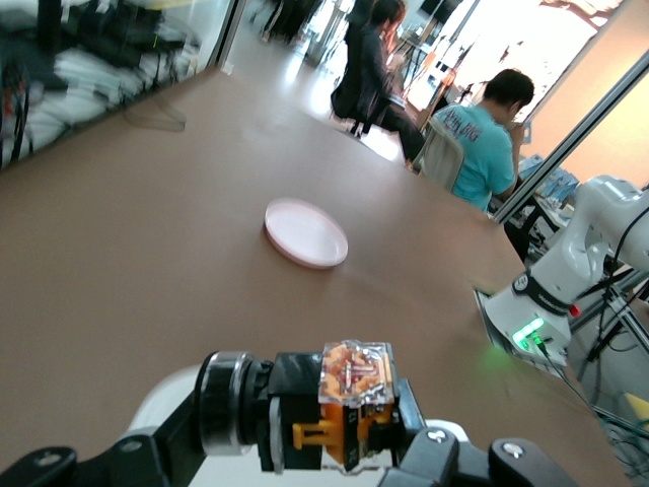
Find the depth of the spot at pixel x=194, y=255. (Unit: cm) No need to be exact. 65 cm
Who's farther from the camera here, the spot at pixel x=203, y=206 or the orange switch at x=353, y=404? the spot at pixel x=203, y=206
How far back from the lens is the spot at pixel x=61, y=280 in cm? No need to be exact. 50 cm
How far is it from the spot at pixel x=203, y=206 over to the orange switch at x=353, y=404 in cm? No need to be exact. 70 cm
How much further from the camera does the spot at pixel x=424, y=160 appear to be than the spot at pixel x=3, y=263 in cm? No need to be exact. 173 cm
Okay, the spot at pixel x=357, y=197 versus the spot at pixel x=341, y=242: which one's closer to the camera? the spot at pixel x=341, y=242
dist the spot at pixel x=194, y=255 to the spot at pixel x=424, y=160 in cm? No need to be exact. 181 cm
